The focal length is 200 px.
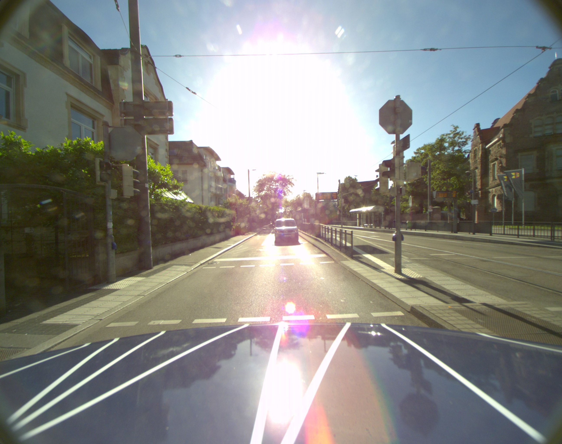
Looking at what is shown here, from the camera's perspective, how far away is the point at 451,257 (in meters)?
7.71

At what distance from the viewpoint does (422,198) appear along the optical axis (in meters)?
44.5

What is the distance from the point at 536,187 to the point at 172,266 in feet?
136

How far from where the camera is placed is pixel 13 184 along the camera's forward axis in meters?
4.77

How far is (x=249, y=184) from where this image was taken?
31.1 meters

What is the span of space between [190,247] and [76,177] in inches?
209

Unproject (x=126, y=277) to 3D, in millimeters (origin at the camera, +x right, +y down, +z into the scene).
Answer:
(-4642, 1592, 5880)

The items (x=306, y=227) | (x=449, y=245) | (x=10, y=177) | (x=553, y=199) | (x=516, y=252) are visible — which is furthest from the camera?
(x=553, y=199)

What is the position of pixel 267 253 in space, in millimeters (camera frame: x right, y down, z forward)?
(-752, 1536, 10201)

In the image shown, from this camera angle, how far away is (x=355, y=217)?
55.0 metres

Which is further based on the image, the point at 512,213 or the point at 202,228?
the point at 512,213

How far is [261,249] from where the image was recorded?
12.0 meters

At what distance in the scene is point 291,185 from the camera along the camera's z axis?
194 feet

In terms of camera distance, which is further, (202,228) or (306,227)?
(306,227)

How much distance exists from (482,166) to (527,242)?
3214 cm

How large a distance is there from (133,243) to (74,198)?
176cm

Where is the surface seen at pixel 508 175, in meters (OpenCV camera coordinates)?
(23.70, -5.05, 20.66)

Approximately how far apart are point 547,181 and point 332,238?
114 ft

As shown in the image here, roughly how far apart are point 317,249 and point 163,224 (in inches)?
282

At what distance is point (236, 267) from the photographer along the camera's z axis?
7516mm

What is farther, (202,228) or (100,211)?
(202,228)

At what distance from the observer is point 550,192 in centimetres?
2474

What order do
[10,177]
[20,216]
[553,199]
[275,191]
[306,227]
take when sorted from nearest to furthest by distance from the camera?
1. [10,177]
2. [20,216]
3. [306,227]
4. [553,199]
5. [275,191]
